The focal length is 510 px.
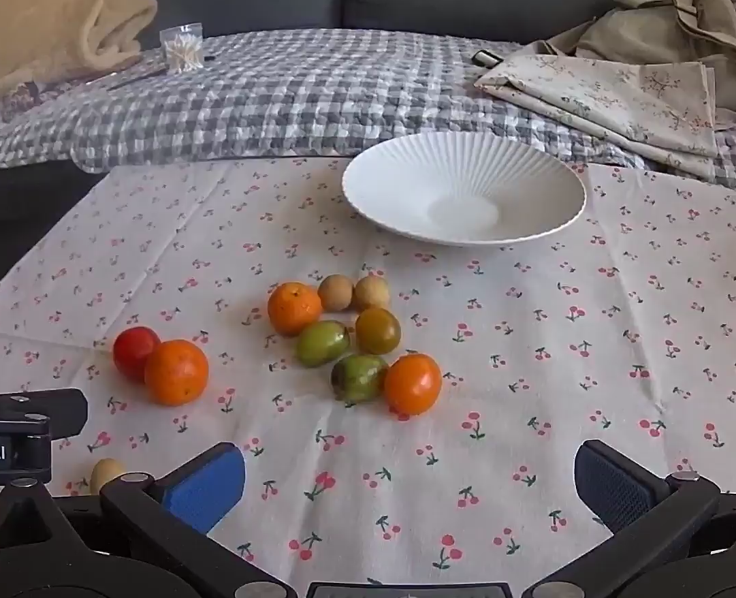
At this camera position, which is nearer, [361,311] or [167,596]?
[167,596]

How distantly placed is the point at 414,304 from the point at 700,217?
32.4 cm

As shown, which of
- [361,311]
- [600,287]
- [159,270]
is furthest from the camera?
[159,270]

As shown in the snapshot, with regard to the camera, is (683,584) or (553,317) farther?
(553,317)

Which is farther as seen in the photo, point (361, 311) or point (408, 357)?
point (361, 311)

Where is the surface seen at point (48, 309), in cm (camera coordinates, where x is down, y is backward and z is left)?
(0.6, -40.2, 29.6)

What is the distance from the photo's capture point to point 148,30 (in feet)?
3.345

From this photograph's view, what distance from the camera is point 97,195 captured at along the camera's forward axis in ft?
1.861

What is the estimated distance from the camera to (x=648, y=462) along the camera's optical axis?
25.4cm

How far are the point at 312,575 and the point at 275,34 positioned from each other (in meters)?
0.998

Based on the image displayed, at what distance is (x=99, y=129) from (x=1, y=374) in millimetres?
424

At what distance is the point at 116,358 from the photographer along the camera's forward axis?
32.3cm

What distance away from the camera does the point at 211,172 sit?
57.5 cm

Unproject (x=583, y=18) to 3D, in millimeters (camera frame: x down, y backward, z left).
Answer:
(-554, -814, -404)

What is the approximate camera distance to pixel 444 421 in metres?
0.292

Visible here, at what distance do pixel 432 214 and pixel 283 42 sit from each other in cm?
62.8

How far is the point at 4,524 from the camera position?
6.4cm

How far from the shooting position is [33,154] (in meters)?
0.661

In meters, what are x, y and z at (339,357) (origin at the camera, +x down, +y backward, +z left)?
(0.039, -0.336, 0.019)

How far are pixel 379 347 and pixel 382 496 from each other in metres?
0.106

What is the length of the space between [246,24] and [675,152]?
910mm

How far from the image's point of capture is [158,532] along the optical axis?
7.0cm

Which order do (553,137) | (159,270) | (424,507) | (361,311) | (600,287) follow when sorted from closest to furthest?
1. (424,507)
2. (361,311)
3. (600,287)
4. (159,270)
5. (553,137)
